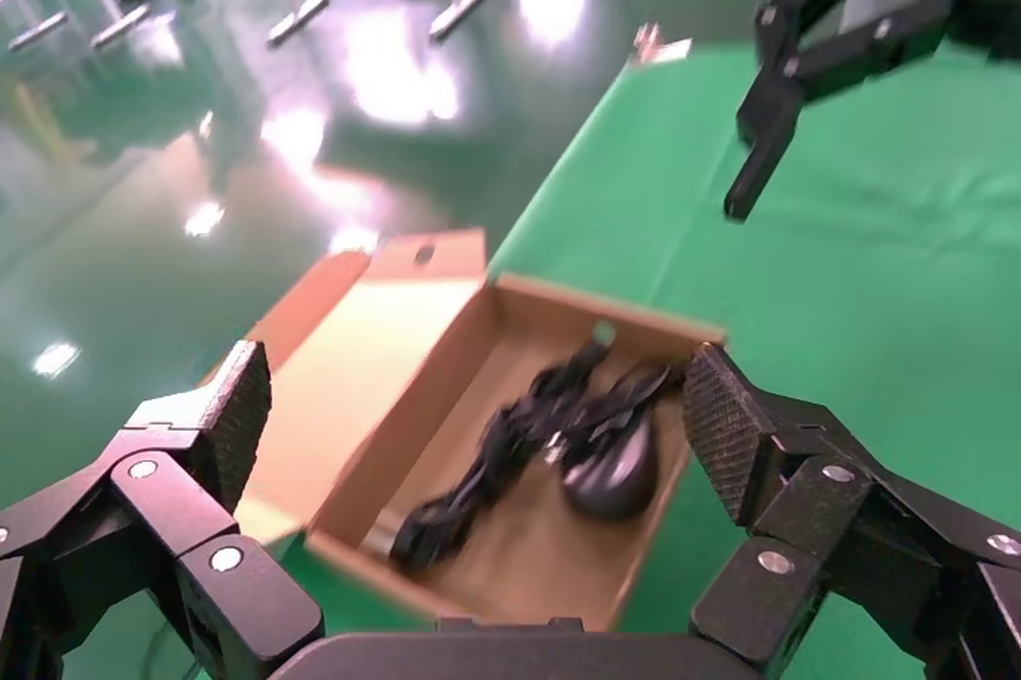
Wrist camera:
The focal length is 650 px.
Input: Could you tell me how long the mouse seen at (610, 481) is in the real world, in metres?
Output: 0.062 metres
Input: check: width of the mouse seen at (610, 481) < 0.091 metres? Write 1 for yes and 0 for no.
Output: 1
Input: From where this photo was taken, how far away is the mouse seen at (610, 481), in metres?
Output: 0.394 metres
